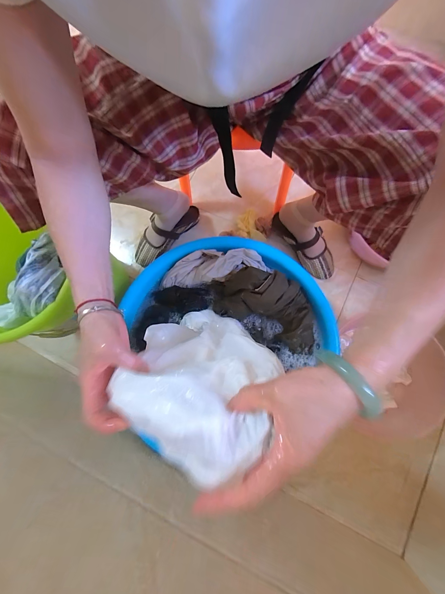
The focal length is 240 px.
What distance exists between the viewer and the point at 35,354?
0.687 m

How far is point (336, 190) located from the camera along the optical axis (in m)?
0.399

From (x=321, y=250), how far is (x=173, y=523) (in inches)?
27.16

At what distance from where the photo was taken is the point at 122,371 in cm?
26.5

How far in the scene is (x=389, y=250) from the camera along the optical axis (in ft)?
1.575

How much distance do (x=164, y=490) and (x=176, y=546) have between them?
0.095 meters

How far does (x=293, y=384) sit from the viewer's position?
0.671 ft

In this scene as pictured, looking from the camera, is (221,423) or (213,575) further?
(213,575)

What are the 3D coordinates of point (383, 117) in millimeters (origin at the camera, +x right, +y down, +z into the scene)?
(223, -248, 335)

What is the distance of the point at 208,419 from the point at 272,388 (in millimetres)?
62

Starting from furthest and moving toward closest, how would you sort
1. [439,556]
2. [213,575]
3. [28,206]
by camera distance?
[439,556] > [28,206] > [213,575]

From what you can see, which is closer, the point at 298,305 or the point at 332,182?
the point at 332,182

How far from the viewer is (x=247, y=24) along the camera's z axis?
0.534ft

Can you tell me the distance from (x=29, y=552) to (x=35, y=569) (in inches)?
0.73

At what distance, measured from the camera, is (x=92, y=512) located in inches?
12.34

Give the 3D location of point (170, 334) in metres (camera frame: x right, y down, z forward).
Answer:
(-0.086, 0.062, 0.399)

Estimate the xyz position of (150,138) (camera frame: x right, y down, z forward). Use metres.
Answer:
(-0.123, -0.272, 0.415)

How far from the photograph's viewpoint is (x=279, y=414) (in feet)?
0.650

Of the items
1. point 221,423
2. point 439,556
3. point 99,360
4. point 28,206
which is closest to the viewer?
point 221,423

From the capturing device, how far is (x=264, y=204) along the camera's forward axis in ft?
2.583

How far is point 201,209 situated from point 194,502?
731 millimetres

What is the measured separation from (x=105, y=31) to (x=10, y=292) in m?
0.544

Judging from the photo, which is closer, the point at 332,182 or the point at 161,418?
the point at 161,418
